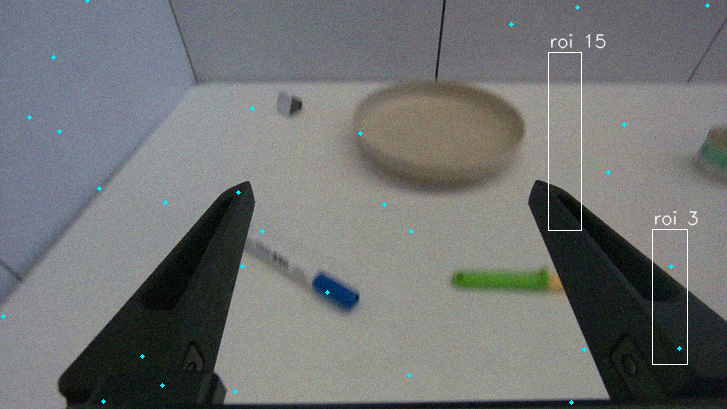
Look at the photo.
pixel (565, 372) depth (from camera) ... 25.6 cm
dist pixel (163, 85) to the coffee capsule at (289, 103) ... 18.9 cm
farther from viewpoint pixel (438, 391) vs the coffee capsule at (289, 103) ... the coffee capsule at (289, 103)
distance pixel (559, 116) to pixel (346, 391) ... 47.1 cm
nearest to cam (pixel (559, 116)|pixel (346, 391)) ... pixel (346, 391)
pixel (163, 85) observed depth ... 53.5 cm
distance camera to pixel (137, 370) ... 6.2 cm
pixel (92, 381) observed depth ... 6.0 cm
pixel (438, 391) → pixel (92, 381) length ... 23.1 cm
